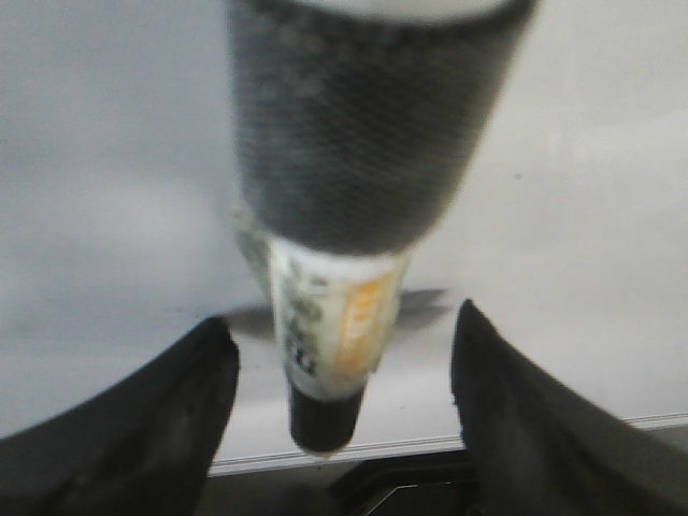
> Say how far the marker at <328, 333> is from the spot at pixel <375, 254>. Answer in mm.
20 millimeters
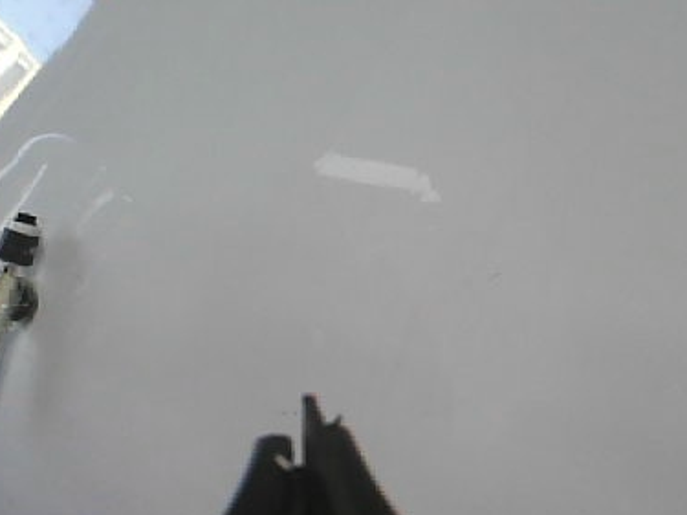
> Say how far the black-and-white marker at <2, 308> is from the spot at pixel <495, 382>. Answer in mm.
340 millimeters
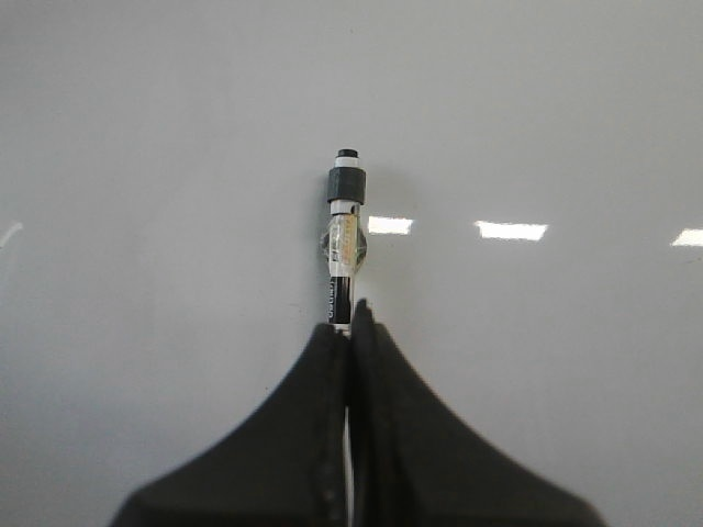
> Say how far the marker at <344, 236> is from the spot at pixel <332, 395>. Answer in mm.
239 millimeters
